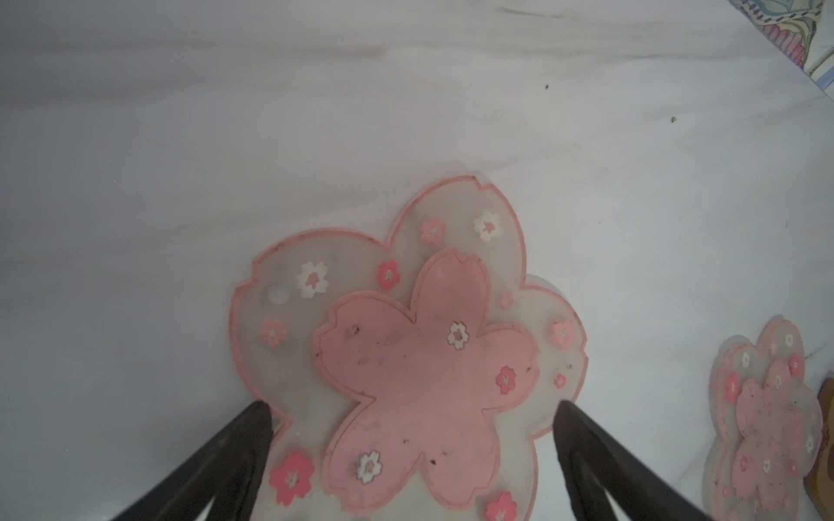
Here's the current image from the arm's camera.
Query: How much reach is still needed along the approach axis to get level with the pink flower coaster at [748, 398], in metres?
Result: Still 0.075 metres.
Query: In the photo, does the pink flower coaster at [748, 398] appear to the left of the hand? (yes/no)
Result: no
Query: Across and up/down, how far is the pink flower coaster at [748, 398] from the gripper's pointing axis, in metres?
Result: It's 0.234 metres right and 0.087 metres down in the gripper's frame.
